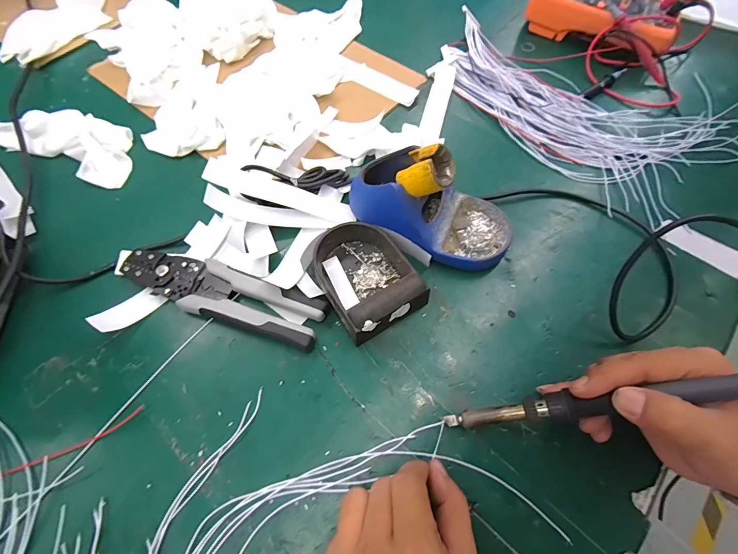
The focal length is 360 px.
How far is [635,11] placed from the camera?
18.35 inches

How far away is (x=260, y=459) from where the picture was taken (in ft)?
0.906

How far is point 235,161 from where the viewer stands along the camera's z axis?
1.305 ft

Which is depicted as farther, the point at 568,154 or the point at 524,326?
the point at 568,154

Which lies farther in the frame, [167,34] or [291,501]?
[167,34]

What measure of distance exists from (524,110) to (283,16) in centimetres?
34.9

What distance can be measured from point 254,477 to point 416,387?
5.52 inches

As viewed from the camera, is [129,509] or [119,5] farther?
[119,5]

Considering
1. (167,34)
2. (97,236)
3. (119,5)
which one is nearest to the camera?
(97,236)

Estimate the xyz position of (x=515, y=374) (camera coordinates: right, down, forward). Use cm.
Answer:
(12.2, 8.1, 30.1)

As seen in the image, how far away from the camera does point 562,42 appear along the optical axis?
1.645 ft

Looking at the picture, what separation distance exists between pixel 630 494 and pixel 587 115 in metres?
0.387

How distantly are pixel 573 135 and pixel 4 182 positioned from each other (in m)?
0.637

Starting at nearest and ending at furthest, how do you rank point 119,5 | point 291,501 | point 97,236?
point 291,501 → point 97,236 → point 119,5

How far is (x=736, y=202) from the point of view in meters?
0.377

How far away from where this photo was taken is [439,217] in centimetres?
34.4

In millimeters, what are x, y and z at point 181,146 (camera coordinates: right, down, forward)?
(-214, -148, 412)

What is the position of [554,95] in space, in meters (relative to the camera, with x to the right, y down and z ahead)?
(0.222, -0.216, 0.432)

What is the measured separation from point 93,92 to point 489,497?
0.630 metres

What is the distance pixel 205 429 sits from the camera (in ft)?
0.936

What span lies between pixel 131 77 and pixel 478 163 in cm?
45.1

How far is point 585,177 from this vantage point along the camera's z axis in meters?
0.392

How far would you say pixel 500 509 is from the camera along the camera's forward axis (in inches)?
10.10
